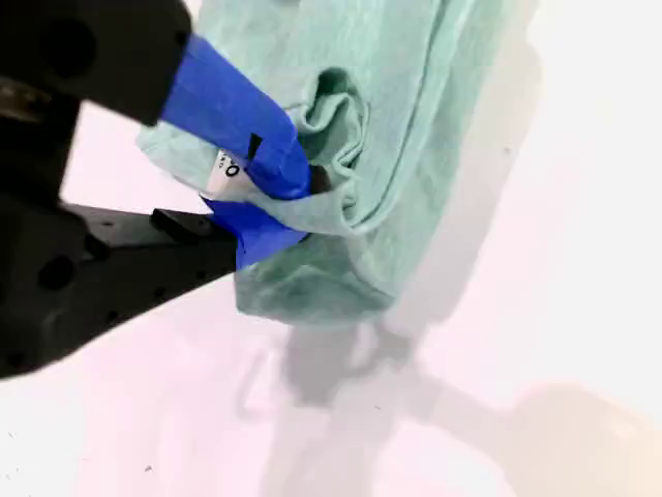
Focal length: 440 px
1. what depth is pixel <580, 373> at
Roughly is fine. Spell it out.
one hundred thirty millimetres
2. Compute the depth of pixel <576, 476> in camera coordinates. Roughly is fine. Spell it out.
one hundred thirty-one millimetres
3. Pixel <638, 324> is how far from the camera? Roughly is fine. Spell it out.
one hundred twenty-three millimetres
